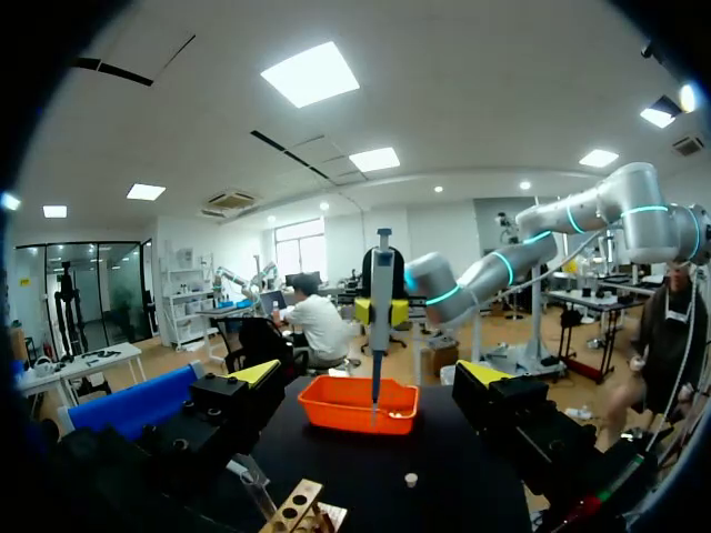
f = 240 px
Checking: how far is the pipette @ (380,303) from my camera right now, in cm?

27.9 centimeters.

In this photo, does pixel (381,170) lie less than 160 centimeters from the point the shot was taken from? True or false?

False.

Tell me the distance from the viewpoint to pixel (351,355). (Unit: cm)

305.3 centimeters.

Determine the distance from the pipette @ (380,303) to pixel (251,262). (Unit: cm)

616.8 centimeters.

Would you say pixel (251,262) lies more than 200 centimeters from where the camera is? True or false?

True.

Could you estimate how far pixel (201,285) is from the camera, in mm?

4035 millimeters.

